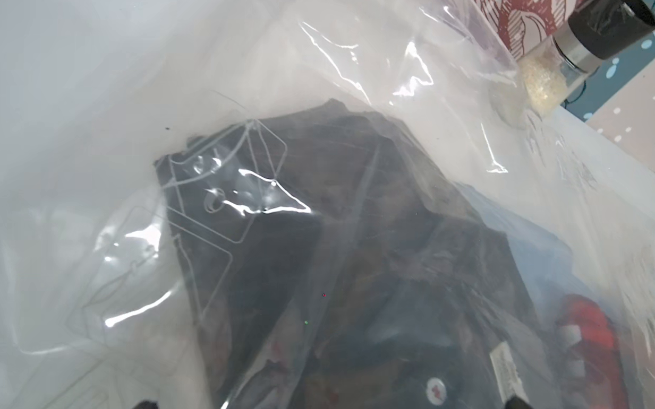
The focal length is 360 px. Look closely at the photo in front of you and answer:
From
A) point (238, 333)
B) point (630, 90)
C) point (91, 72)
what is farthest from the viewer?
point (630, 90)

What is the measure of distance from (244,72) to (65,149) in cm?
12.5

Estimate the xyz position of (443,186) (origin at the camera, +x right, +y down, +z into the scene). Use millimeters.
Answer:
(93, -13, 286)

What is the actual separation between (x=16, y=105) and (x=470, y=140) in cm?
33.8

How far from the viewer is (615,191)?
42.1 cm

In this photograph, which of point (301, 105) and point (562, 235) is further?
point (562, 235)

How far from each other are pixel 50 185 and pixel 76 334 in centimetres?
7.2

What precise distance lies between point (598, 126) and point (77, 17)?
24.60 inches

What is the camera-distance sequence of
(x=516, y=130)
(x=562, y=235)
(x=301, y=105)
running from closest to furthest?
(x=301, y=105)
(x=562, y=235)
(x=516, y=130)

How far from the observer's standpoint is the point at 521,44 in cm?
47.4

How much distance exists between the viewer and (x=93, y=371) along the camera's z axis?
15.2cm

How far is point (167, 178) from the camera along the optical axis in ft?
0.666

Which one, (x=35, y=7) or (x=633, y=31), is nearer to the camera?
(x=35, y=7)

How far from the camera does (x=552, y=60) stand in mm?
342

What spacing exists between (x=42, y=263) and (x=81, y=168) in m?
0.050

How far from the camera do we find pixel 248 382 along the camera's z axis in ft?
0.567

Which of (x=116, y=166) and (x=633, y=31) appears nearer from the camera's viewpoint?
(x=116, y=166)

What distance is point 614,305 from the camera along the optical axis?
322 millimetres

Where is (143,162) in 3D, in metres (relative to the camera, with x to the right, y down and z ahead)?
(-0.104, -0.022, 0.202)

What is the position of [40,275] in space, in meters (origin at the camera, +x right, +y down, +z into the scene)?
(-0.128, 0.030, 0.159)

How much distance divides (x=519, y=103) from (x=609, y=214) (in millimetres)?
159

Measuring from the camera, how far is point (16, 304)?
151 millimetres

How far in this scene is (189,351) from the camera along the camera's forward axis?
170mm
